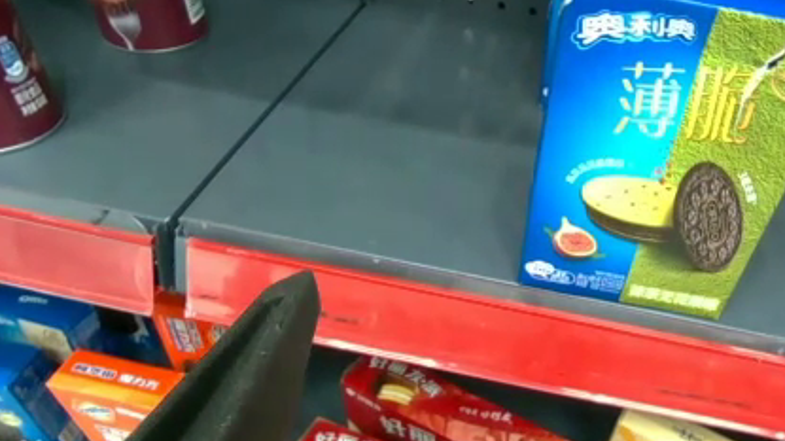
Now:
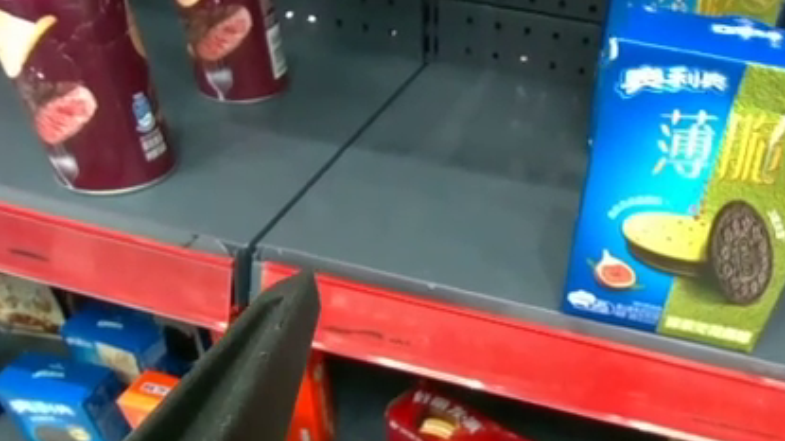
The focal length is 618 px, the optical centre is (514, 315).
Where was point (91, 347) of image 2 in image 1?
[14, 325]
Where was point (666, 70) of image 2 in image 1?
[628, 17]
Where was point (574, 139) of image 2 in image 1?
[528, 89]
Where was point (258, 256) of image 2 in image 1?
[181, 231]
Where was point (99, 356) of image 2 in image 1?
[23, 334]
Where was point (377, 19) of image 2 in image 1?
out of view
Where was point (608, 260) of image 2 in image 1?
[567, 227]
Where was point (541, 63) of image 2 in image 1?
[490, 3]
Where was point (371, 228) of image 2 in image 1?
[307, 194]
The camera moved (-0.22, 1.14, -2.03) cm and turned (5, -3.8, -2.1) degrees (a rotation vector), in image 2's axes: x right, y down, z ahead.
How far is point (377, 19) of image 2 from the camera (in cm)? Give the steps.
In image 1: out of view, so can't triangulate
Depth by eye ≈ 49.5 cm
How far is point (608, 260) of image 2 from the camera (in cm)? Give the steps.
In image 1: (567, 227)
Lens distortion: small
With the camera's turn undone = (567, 227) rotated by (-5, 3.8, 2.1) degrees = (610, 284)
Disparity in y = 284 - 260 = 24 px
Pixels from centre = 284 - 315 = -31 px
Depth = (focal length · move down - pixels from centre · move ahead) / disparity = (618 · 1.14 - (-31) · (-2.03)) / 24 = (704.52 - 62.93) / 24 = 641.59 / 24 = 26.7 cm
